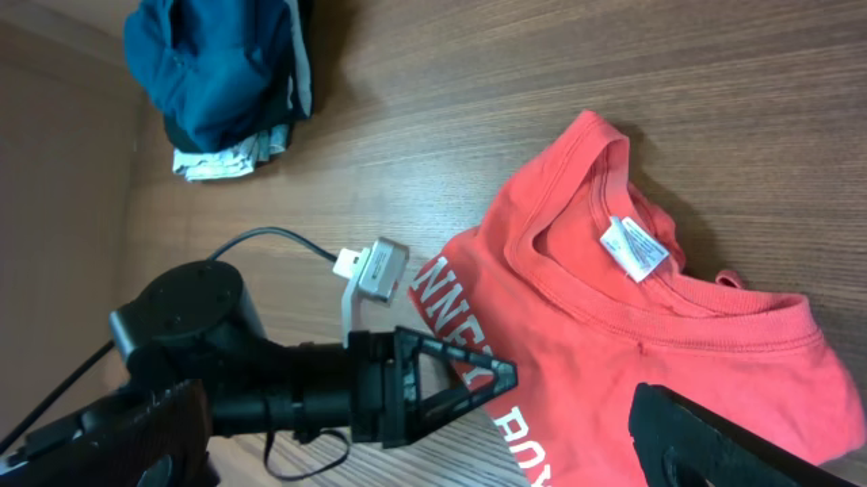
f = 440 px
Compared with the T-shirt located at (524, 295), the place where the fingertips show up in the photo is lower.
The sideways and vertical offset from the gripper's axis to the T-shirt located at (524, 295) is 6.6 centimeters right and 9.1 centimeters down.
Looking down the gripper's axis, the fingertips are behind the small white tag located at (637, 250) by 17.1 centimeters.
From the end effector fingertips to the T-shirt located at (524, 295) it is 22.4 centimeters.
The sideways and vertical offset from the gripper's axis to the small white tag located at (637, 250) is 12.6 centimeters right and 4.5 centimeters down.
